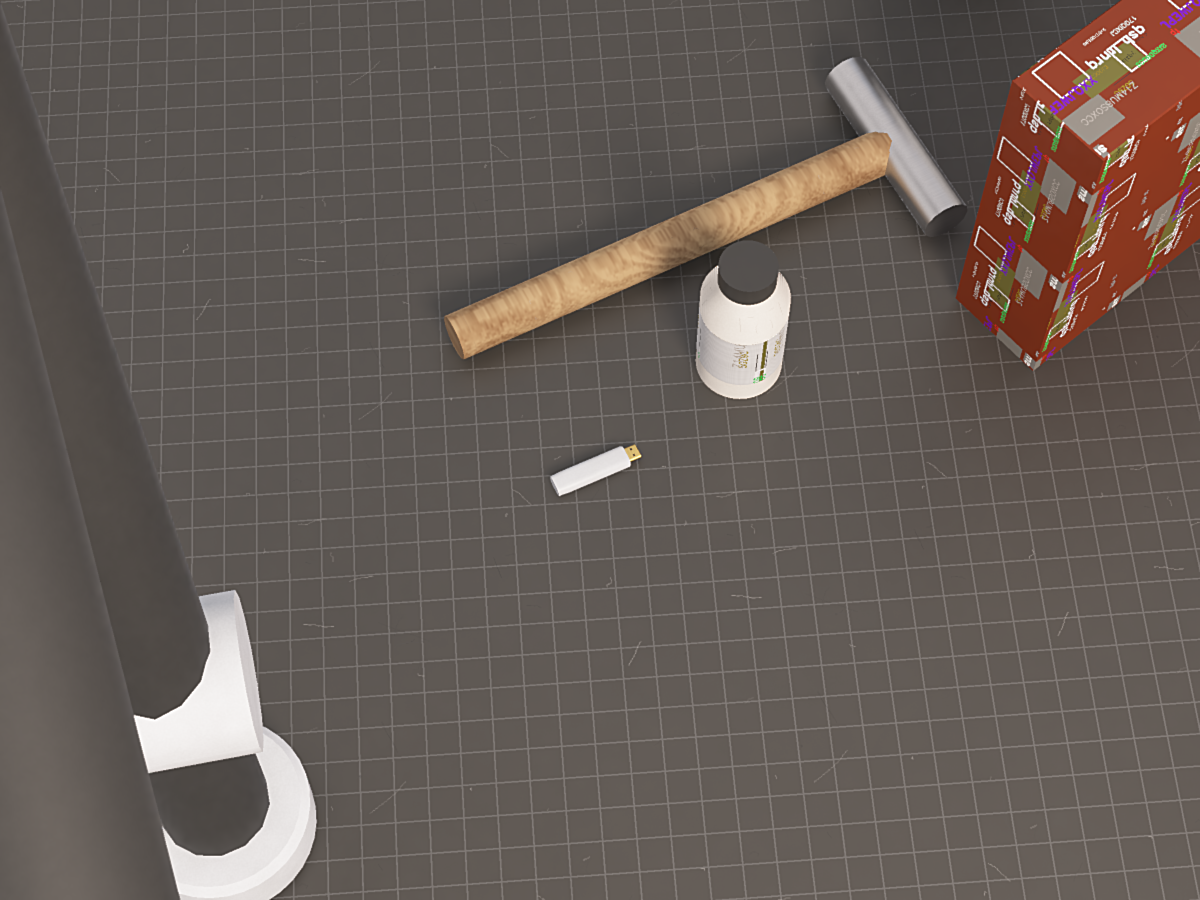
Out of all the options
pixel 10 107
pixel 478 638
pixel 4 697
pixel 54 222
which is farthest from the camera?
pixel 478 638

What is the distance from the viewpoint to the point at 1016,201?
114.4 centimetres

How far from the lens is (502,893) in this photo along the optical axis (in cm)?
110.7

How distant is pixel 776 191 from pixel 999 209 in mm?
143

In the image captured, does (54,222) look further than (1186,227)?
No

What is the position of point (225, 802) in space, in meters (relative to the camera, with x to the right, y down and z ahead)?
(-0.165, 0.155, 1.026)

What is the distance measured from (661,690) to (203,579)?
0.239 meters

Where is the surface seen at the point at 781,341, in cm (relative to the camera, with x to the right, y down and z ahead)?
(9.3, -5.6, 119.7)

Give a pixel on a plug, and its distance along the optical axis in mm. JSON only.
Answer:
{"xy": [594, 469], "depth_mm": 1202}

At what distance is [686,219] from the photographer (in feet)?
4.103

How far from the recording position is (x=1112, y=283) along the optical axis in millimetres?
1219

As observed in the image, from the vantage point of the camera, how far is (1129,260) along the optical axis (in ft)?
3.968

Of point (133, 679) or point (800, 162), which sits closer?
point (133, 679)

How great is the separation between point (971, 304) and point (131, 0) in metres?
0.515

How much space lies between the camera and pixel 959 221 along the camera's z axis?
4.176 ft

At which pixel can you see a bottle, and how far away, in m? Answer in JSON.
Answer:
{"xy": [742, 321], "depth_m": 1.165}

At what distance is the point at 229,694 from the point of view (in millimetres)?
928

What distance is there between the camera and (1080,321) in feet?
4.033

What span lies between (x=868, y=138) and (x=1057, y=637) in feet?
0.976
